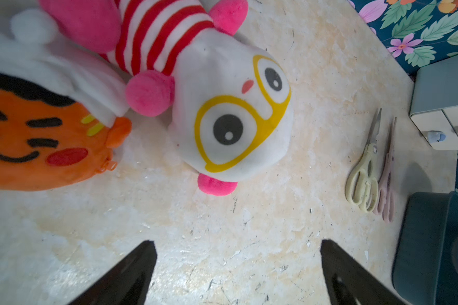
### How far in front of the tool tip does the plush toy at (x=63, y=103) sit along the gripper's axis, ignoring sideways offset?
4.0 cm

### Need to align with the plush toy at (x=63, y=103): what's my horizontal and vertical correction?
left: 10.4 cm and up: 6.5 cm

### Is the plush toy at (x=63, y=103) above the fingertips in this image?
yes

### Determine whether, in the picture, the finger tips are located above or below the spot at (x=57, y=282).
above

